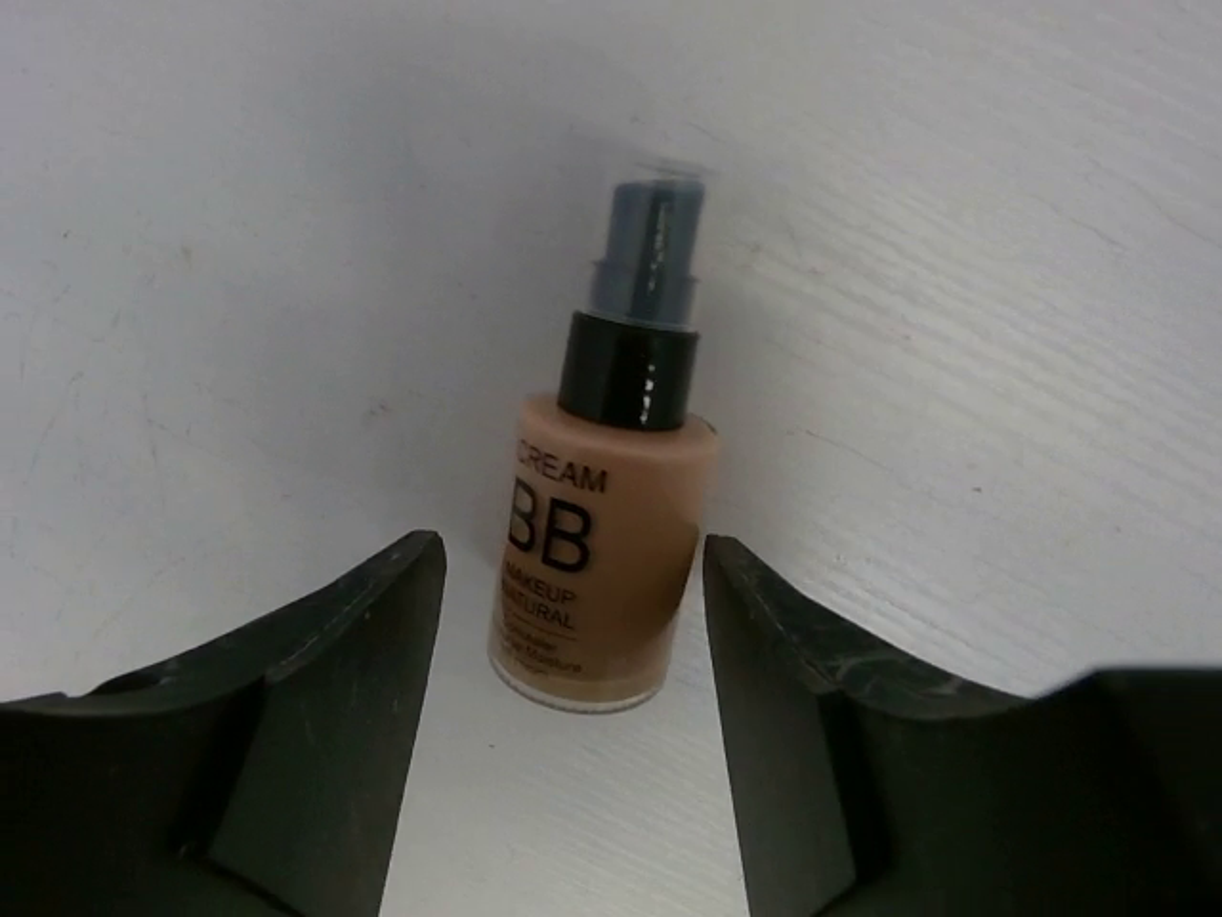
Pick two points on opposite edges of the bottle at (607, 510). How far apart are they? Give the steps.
Actual size ≈ 8.9 cm
Edges: (580, 711), (652, 179)
Apparent size = √((652 − 580)² + (711 − 179)²) = 537 px
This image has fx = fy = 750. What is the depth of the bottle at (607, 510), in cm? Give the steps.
Distance = focal length × actual size ÷ apparent size = 750 × 8.9 ÷ 537 = 12.4 cm
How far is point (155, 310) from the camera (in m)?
0.158
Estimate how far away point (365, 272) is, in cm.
15.1
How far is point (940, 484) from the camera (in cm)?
15.1
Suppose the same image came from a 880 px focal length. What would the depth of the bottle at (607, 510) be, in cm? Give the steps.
Distance = focal length × actual size ÷ apparent size = 880 × 8.9 ÷ 537 = 14.6 cm
